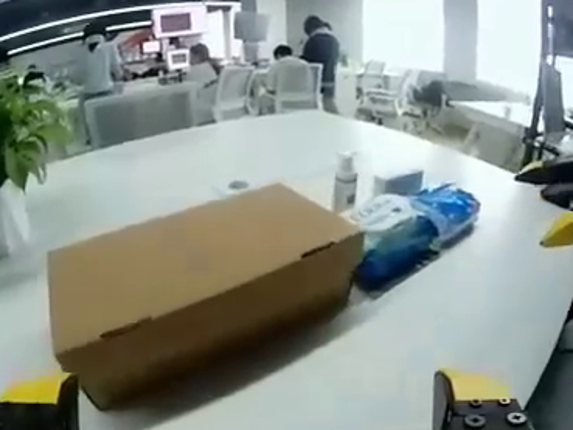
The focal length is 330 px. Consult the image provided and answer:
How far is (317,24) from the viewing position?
337.9 cm

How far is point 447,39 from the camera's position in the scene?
4.241 metres

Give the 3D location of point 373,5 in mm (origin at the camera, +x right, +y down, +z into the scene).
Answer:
(1641, -3727, 4863)

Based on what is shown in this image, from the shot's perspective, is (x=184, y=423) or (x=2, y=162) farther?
(x=2, y=162)

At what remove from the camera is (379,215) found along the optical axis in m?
0.407

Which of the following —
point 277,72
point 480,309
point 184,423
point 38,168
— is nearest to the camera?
point 184,423

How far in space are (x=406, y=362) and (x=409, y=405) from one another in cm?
5.1

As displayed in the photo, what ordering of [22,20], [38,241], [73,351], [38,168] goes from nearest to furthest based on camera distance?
[73,351] → [38,168] → [38,241] → [22,20]

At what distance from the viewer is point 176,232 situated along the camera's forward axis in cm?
31.9

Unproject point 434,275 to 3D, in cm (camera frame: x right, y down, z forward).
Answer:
(19.9, 7.7, 40.5)

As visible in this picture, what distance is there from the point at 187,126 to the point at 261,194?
95.7 centimetres

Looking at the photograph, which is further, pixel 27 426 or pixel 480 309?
pixel 480 309

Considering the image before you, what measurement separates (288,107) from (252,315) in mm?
3021

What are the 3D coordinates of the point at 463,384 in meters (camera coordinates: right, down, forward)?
(0.064, 0.057, 0.092)

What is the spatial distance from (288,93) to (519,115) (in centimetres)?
213.3

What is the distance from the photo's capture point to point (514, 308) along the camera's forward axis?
0.340 meters

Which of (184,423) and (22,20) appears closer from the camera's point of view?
(184,423)

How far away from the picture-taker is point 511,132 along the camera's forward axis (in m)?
1.820

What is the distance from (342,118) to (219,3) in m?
5.929

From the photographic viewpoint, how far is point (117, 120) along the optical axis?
106.5cm

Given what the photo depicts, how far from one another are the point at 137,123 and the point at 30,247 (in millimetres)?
784

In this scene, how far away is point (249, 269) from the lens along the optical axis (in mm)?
268

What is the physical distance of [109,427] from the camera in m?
0.206
